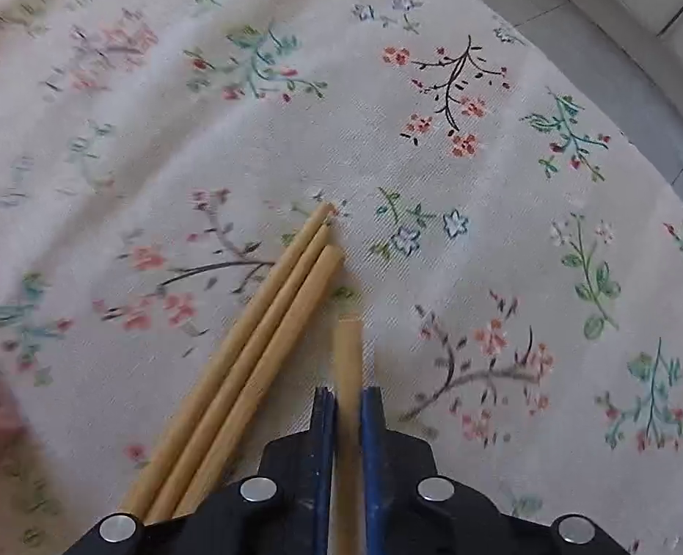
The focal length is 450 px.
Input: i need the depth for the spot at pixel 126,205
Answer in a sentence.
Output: In camera coordinates, the spot at pixel 126,205 has a depth of 14.2 cm.
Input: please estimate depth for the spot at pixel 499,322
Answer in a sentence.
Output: The spot at pixel 499,322 is at a depth of 14.3 cm.
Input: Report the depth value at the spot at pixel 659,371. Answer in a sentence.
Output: The spot at pixel 659,371 appears at a camera distance of 14.1 cm.
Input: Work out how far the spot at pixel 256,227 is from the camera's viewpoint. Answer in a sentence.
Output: As far as I can tell, the spot at pixel 256,227 is 14.3 cm from the camera.
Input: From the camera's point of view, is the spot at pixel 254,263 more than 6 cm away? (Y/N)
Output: Y.
